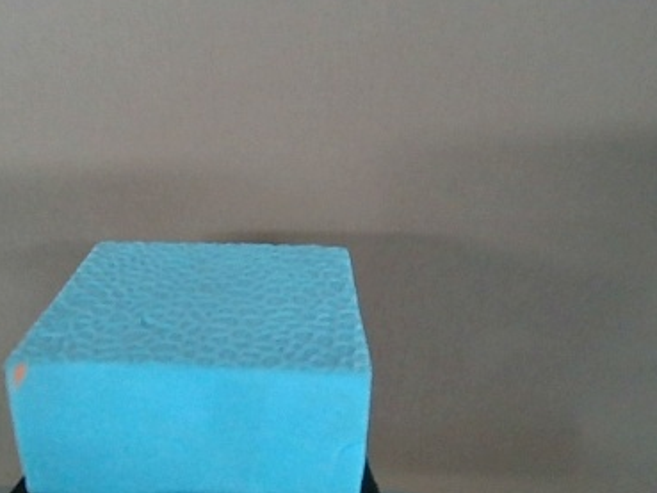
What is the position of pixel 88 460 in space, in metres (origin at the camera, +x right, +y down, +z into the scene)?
(-0.039, 0.034, 0.109)

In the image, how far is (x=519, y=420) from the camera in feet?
0.722

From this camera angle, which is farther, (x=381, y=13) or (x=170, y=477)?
(x=381, y=13)

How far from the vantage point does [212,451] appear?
0.109m

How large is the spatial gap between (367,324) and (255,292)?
0.081 m

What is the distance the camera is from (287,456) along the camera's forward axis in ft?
0.363

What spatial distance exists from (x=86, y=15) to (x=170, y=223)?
6.2cm

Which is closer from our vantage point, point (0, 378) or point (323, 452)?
point (323, 452)

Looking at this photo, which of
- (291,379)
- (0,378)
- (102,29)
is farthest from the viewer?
(0,378)

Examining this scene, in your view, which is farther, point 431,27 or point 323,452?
point 431,27

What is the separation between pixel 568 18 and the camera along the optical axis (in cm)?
18.2

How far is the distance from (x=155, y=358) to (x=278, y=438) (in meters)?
0.023

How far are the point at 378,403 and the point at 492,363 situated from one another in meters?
0.036

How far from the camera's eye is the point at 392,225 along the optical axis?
0.658 feet

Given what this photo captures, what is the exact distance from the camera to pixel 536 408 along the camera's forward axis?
219 millimetres

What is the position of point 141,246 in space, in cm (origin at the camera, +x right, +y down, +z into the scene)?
(-4.2, 0.0, 15.2)

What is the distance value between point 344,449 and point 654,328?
0.448 feet

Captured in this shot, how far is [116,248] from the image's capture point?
0.150 meters

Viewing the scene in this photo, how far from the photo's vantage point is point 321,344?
0.377 feet

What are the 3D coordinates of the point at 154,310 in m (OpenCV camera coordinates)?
(-0.031, 0.011, 0.122)

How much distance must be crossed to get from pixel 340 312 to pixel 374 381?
0.092 metres

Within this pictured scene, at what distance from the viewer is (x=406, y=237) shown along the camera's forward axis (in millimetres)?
202

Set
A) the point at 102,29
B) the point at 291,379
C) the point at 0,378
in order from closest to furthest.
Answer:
the point at 291,379 < the point at 102,29 < the point at 0,378
